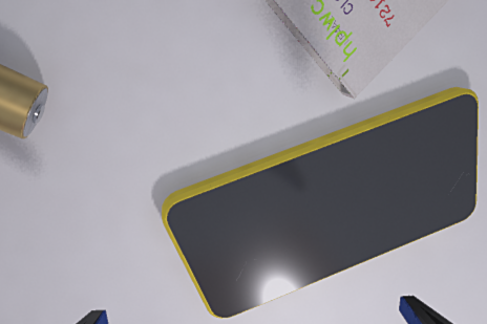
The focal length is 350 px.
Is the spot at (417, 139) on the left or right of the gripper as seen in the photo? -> Right.
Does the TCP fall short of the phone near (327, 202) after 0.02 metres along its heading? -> Yes.
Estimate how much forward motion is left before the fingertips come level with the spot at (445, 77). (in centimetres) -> Still 6 centimetres.
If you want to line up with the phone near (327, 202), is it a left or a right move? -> The answer is right.
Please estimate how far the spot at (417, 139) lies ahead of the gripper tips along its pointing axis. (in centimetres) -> Something like 5 centimetres.
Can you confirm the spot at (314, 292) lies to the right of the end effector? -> Yes.
